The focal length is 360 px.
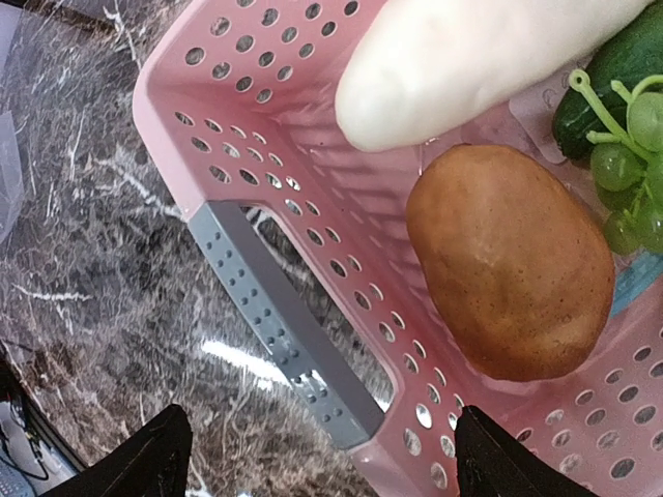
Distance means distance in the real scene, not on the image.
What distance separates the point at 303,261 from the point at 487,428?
0.123 meters

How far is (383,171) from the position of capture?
0.159 m

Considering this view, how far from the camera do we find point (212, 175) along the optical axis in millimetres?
109

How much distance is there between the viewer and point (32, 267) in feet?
1.104

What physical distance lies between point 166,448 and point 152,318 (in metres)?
0.175

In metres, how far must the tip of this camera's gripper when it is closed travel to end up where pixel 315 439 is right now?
0.105

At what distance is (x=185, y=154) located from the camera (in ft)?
0.344

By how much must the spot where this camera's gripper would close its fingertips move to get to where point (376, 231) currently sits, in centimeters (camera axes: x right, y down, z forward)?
(2.4, -6.0, 6.6)

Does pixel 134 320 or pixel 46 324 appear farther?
pixel 46 324

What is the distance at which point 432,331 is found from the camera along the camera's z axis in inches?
5.69

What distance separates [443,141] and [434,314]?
7.8 cm

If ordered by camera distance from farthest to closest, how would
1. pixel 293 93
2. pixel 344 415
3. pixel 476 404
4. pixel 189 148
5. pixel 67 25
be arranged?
pixel 67 25
pixel 293 93
pixel 476 404
pixel 189 148
pixel 344 415

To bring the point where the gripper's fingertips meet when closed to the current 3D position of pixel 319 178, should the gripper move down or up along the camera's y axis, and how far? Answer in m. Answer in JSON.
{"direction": "up", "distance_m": 0.084}

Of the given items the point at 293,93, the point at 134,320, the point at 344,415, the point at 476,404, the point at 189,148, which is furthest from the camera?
the point at 134,320

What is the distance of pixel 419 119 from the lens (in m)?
0.104

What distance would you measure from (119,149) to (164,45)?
0.567 feet

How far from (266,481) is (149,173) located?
22.7 cm

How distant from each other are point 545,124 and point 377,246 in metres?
0.094

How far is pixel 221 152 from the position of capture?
0.391ft

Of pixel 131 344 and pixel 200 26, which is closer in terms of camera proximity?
pixel 200 26

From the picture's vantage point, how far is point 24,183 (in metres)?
0.347

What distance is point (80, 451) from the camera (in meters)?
0.325

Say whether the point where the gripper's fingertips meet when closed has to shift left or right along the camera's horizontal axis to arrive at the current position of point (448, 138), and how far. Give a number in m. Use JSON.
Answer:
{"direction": "right", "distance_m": 0.056}

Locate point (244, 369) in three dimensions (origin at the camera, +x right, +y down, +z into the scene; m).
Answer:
(-0.046, 0.071, 0.199)

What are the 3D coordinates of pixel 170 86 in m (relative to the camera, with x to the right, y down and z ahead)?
(-0.058, -0.063, 0.118)

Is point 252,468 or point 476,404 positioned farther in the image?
point 252,468

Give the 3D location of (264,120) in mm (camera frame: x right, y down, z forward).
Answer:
(-27, -61, 160)
